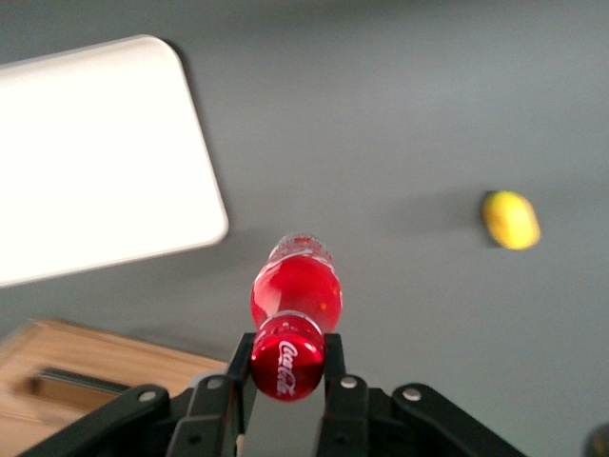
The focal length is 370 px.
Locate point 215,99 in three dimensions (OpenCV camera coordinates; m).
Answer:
(-0.116, -0.160, 0.452)

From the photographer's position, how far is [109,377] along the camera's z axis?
48.6 centimetres

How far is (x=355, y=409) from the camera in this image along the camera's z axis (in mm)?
96

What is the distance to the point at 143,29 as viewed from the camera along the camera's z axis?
0.422 meters

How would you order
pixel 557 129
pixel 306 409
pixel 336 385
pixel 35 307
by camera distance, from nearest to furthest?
pixel 336 385
pixel 557 129
pixel 35 307
pixel 306 409

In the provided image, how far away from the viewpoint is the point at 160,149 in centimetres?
46.8

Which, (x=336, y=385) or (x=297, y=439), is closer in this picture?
(x=336, y=385)

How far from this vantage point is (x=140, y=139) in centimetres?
46.3

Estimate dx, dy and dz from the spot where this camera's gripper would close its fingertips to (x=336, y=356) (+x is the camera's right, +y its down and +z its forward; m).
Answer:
(0.019, -0.009, -0.027)

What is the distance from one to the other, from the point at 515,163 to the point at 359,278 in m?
0.266

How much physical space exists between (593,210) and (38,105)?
2.470 ft

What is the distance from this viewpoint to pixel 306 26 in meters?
0.428

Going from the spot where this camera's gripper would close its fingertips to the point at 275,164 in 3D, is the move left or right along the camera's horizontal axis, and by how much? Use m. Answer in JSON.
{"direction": "left", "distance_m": 0.034}

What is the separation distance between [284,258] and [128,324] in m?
0.461

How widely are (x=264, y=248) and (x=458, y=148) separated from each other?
29.6 centimetres

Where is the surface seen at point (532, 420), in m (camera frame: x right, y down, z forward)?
(0.404, 0.346, 0.656)

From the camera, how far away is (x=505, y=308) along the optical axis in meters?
0.572

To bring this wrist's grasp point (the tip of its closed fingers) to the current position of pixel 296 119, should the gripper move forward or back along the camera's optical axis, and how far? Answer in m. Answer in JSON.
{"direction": "forward", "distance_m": 0.308}

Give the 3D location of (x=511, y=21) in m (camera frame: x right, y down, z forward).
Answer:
(0.242, -0.248, 0.434)

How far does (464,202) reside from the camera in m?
0.508

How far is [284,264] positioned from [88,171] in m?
0.403

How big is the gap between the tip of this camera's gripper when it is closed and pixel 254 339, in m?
0.018

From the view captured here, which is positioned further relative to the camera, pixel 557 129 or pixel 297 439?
pixel 297 439

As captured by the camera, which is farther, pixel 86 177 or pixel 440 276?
pixel 440 276

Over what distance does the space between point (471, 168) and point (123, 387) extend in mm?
527

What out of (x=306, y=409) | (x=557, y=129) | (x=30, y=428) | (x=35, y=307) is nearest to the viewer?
(x=30, y=428)

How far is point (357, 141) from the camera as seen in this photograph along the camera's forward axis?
18.72 inches
